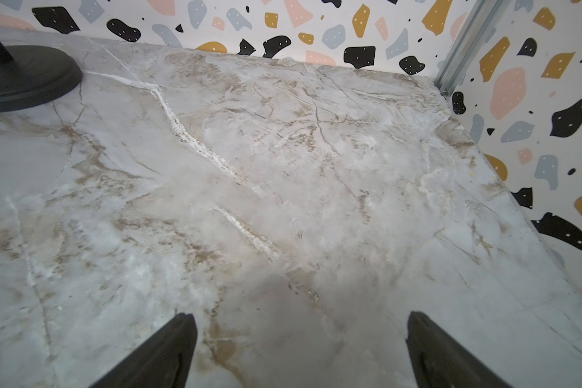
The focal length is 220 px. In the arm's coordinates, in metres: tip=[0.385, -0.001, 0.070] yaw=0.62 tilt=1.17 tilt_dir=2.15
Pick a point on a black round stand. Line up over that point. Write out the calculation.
Black round stand: at (43, 79)
Where the gripper would land: (293, 347)
Gap right in the image ≈ -0.280 m
Gap up in the image ≈ 0.220 m
Image right, in the arm's axes = (cos(yaw), sin(yaw)) = (cos(0.62), sin(0.62)) = (0.814, 0.581)
Image up, in the arm's axes = (-sin(yaw), cos(yaw)) = (-0.581, 0.814)
Move = gap right × image right + gap up × image up = -0.280 × (0.814, 0.581) + 0.220 × (-0.581, 0.814) = (-0.356, 0.016) m
Target = tip + move = (0.385, -0.001) + (-0.356, 0.016) = (0.029, 0.015) m
Length of the move = √((-0.356)² + 0.016²) = 0.356 m
Lined up before moving (within 0.02 m)? 0.356 ≥ 0.02, so no
